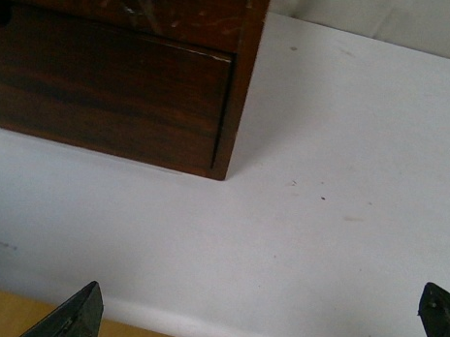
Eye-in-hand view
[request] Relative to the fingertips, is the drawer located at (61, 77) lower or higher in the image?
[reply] higher
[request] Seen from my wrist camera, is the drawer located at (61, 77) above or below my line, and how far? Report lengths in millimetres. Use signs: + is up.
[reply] 12
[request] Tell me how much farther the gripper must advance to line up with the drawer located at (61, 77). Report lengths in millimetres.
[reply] 207
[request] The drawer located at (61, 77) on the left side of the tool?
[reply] yep
